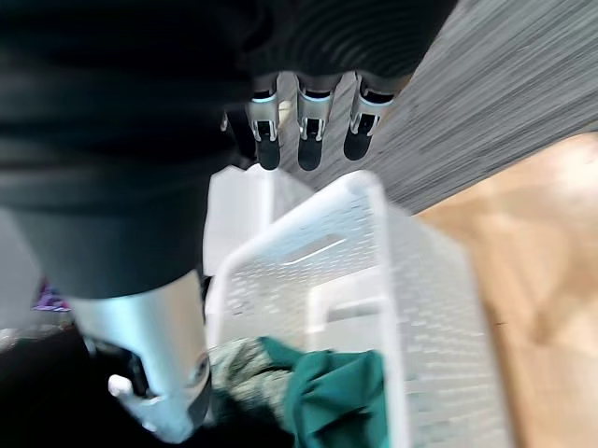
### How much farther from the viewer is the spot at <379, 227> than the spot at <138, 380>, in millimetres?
Roughly 102mm.

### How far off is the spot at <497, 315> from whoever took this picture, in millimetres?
Roughly 264mm.

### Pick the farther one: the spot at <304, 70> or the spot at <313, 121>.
The spot at <313, 121>, I'd say.

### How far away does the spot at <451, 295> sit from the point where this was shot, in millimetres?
Somewhere near 229mm.

